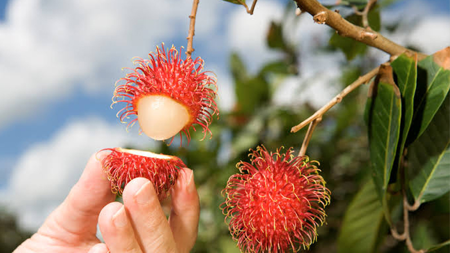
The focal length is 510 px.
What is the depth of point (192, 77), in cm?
30.0
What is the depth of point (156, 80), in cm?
29.6
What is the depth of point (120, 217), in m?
0.27
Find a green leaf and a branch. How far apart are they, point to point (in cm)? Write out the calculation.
Green leaf: pixel (383, 129), depth ≈ 32.7 cm
Branch: pixel (337, 99), depth ≈ 29.9 cm
Offset in the image plane ≈ 4.0 cm
Depth offset = 32.7 − 29.9 = 2.8 cm
Straight-line distance = √(offset in the image plane² + depth offset²) = √(4.0² + 2.8²) = 4.9 cm
